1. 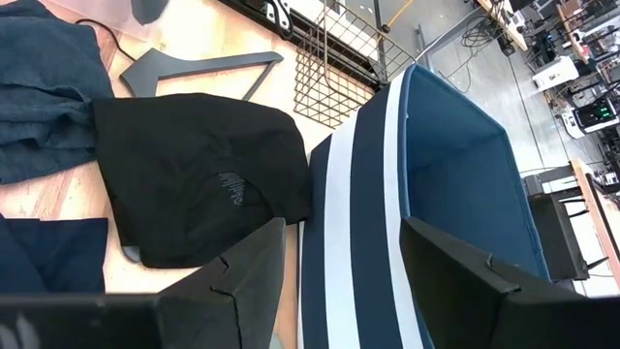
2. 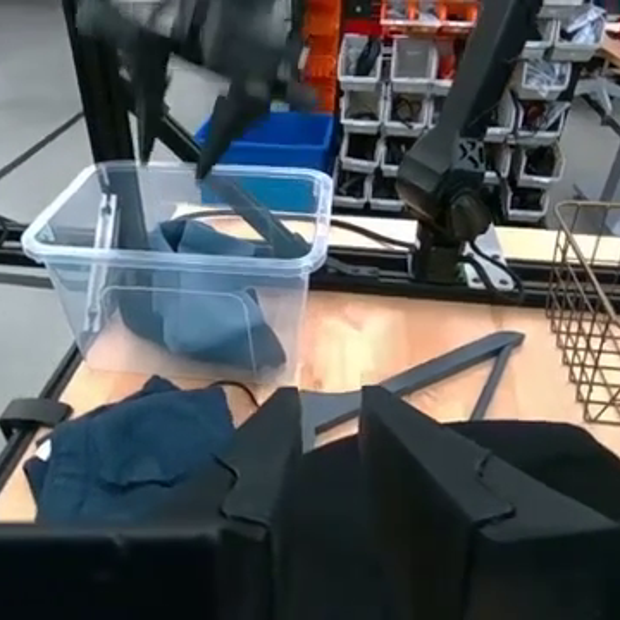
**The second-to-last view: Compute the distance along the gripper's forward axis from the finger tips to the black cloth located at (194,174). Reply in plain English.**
265 mm forward.

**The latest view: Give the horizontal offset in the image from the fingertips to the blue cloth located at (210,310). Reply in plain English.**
Estimate: 65 mm to the left.

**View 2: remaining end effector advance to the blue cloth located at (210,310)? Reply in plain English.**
I'd say 358 mm.

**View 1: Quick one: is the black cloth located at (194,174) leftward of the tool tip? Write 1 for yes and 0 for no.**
1

